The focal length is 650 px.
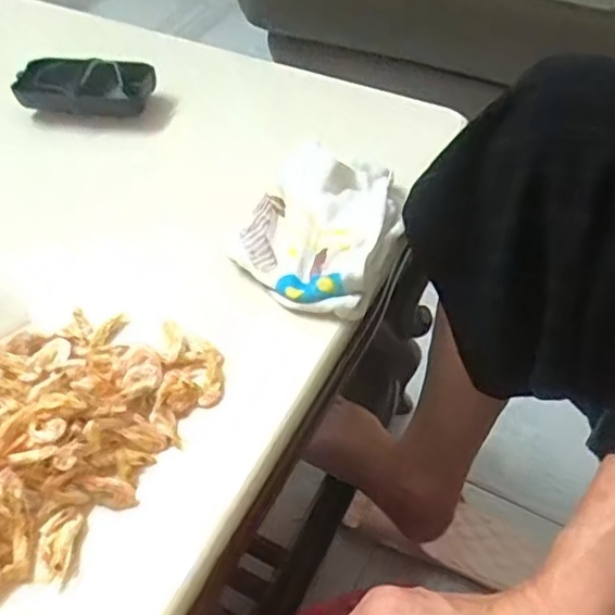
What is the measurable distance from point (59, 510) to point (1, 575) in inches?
1.48

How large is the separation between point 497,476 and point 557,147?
1.916ft

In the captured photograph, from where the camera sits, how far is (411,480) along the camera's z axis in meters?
0.607

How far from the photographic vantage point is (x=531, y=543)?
2.539ft

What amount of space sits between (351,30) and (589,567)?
2.800ft

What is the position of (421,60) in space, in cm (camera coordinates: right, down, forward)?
(16.4, -35.7, 94.1)

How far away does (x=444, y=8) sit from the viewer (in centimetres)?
83.8

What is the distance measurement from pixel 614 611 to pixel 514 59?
76.5 cm

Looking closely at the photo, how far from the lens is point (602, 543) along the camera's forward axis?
281 millimetres

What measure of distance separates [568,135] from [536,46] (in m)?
0.582

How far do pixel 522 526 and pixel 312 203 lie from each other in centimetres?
54.8

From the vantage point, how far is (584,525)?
29.0 centimetres

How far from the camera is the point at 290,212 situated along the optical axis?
448 millimetres

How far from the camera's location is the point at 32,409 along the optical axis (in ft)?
1.120

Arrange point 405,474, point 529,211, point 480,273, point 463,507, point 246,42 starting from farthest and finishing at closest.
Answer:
point 246,42, point 463,507, point 405,474, point 480,273, point 529,211

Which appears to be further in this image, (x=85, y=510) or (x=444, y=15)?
(x=444, y=15)

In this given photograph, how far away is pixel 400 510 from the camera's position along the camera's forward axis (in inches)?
25.16

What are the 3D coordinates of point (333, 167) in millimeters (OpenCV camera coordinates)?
(17, -94, 437)

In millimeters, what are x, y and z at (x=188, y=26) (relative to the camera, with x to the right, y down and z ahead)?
(-286, -675, 1571)

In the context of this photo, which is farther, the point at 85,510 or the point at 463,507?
the point at 463,507

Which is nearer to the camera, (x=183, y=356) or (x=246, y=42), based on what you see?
(x=183, y=356)

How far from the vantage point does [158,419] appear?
1.177 feet

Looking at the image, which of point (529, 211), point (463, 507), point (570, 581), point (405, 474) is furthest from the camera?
point (463, 507)
